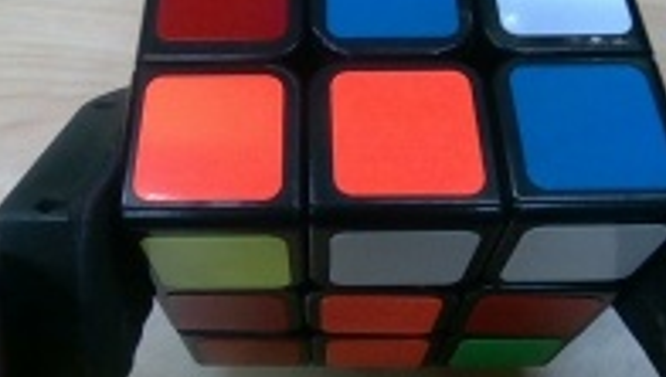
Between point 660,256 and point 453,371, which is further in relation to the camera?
point 453,371

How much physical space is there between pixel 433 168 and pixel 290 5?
0.076ft

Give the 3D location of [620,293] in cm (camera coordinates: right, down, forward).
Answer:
(3.2, 1.1, 8.5)

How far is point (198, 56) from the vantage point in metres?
0.073

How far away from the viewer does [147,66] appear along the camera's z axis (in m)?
0.073

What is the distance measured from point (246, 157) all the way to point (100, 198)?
0.014 metres

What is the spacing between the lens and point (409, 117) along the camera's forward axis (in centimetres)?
7.1

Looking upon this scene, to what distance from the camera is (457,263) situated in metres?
0.075

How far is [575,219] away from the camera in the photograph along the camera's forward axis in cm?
6.9

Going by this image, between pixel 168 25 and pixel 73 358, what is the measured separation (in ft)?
0.110

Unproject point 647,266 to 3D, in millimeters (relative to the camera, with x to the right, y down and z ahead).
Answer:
(32, 8, 79)

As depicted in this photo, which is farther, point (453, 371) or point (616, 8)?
point (453, 371)

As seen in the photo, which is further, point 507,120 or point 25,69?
point 25,69

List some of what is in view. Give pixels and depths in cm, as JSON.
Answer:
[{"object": "cube", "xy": [399, 86], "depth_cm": 7.2}]

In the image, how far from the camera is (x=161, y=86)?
0.236 feet

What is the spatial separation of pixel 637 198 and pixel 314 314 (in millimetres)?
37

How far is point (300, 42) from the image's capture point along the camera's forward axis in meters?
0.074

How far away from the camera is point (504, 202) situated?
0.223 ft
